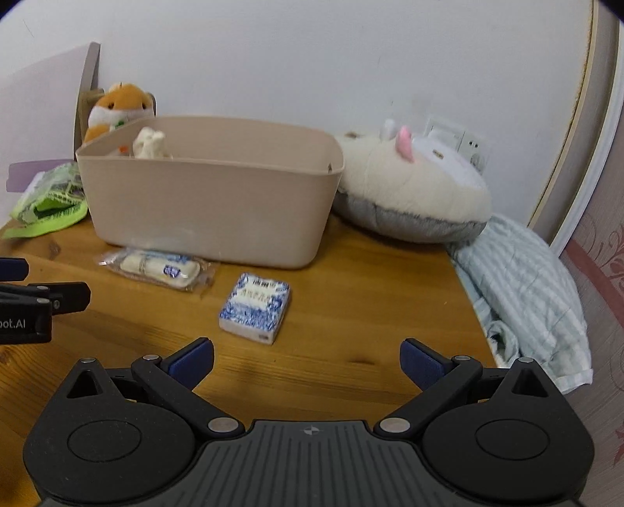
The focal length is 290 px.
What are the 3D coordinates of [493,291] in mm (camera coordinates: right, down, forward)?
(271, 27, 377)

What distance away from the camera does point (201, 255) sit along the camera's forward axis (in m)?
0.284

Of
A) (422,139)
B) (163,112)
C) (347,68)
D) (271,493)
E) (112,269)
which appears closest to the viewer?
(271,493)

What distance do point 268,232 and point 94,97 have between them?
22.40 inches

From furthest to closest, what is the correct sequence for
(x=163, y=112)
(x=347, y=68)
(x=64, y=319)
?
(x=163, y=112), (x=347, y=68), (x=64, y=319)

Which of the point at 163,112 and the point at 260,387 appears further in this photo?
the point at 163,112

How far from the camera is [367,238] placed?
0.395 meters

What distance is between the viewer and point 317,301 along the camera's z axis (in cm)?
28.4

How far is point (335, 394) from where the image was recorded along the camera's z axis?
209 mm

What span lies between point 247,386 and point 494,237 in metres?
0.482

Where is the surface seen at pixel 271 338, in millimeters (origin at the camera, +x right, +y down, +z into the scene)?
(-33, 52, 228)

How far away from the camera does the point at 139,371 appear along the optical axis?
75mm

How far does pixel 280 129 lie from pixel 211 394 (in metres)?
0.348

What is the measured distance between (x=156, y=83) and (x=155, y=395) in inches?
26.27

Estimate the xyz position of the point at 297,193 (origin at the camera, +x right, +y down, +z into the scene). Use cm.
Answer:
(-1.3, -6.7, 23.9)

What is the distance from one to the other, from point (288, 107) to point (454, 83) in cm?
35.4

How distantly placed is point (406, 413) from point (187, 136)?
17.46 inches

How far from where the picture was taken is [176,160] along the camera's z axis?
209 millimetres

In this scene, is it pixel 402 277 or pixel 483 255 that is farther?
pixel 483 255

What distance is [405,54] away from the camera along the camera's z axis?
1.408ft

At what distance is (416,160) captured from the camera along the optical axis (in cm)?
32.1

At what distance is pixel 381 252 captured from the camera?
374 mm
